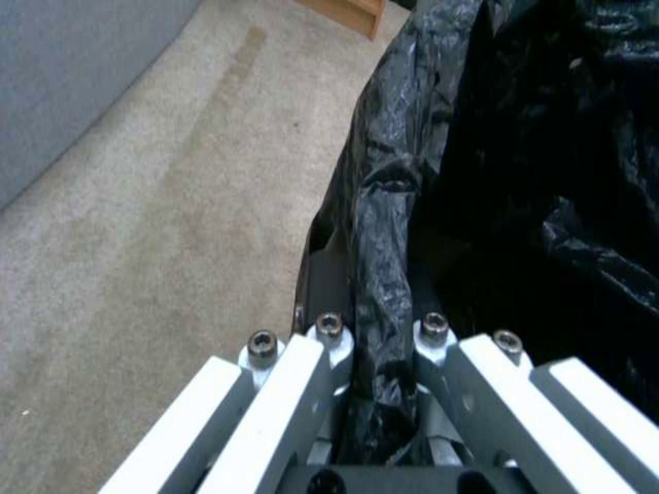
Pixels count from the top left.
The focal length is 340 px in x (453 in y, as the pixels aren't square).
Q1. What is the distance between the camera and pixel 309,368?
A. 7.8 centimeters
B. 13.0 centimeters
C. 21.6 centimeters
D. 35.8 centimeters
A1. A. 7.8 centimeters

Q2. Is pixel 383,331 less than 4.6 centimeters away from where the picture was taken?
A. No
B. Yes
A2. A. No

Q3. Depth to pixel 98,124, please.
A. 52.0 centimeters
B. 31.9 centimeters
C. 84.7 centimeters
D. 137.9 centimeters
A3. A. 52.0 centimeters

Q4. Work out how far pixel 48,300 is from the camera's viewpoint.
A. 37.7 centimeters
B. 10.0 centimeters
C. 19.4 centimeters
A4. A. 37.7 centimeters

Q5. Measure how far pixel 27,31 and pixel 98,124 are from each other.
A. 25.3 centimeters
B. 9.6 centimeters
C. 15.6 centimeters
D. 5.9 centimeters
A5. C. 15.6 centimeters

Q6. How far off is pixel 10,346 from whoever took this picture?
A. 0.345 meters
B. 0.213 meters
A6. A. 0.345 meters

